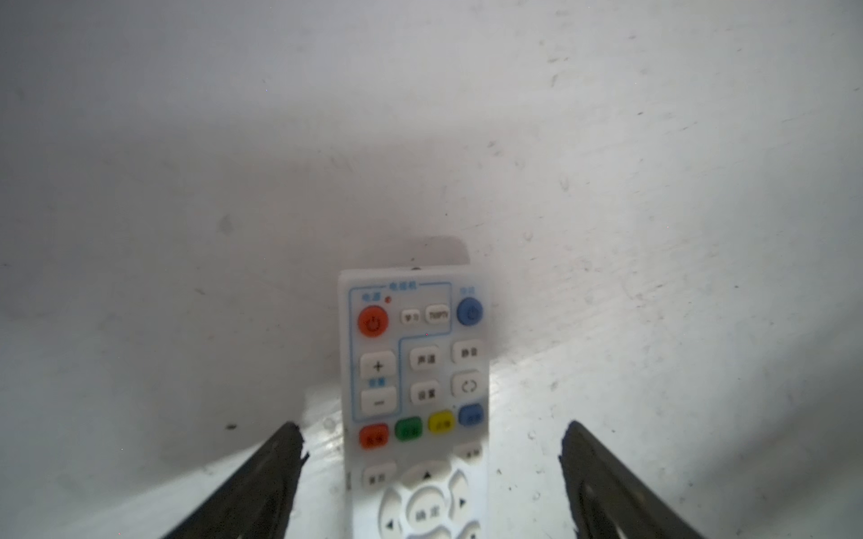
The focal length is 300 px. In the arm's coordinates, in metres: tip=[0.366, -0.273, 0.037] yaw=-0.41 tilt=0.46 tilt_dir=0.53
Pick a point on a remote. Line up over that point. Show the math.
Remote: at (416, 396)
Spot straight below the gripper: (427, 437)
Gap right in the image ≈ -0.003 m
Gap up in the image ≈ 0.013 m
Image right, in the arm's axes = (cos(yaw), sin(yaw)) = (cos(-0.41), sin(-0.41)) = (0.917, -0.399)
Image up, in the arm's axes = (-sin(yaw), cos(yaw)) = (0.399, 0.917)
Move = gap right * image right + gap up * image up = -0.003 * (0.917, -0.399) + 0.013 * (0.399, 0.917) = (0.002, 0.013) m
New position = tip + move = (0.366, -0.273) + (0.002, 0.013) = (0.368, -0.260) m
Distance to move = sqrt(0.002^2 + 0.013^2) = 0.013 m
Lined up before moving (within 0.02 m)? 0.013 < 0.02, so yes
